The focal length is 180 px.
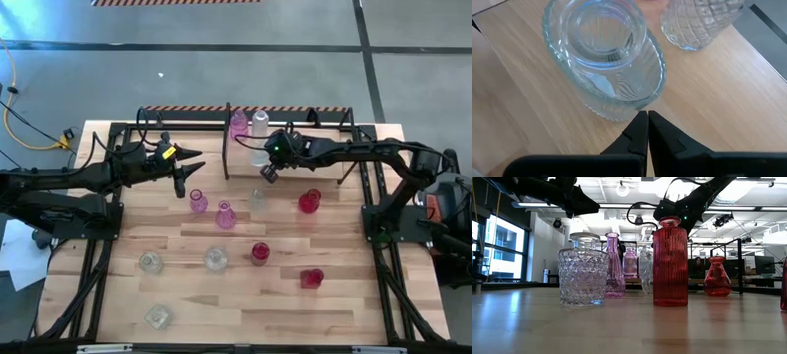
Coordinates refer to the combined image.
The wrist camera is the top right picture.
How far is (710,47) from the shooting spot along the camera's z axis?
16.6 cm

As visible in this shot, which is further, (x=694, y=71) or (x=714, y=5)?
(x=694, y=71)

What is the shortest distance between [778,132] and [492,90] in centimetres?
27.0

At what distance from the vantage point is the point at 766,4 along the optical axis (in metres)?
1.41

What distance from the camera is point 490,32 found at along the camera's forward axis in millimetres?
146

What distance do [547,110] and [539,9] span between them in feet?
0.30

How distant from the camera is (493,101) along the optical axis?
6.81 inches

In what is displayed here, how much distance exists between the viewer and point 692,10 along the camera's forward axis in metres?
0.12

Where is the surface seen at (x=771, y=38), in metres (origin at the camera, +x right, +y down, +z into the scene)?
(1.088, -0.385, 1.321)

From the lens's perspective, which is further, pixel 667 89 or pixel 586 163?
pixel 667 89

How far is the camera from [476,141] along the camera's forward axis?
162 millimetres

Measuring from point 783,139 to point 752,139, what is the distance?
31mm

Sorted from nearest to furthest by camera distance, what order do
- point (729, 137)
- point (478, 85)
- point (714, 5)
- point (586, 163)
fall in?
point (586, 163) < point (714, 5) < point (729, 137) < point (478, 85)

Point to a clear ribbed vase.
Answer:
(606,60)

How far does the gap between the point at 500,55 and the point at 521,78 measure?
0.086 feet

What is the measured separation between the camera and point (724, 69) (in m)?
0.16

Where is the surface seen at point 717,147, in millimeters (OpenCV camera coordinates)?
(71, 48, 142)

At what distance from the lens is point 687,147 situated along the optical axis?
0.06 meters
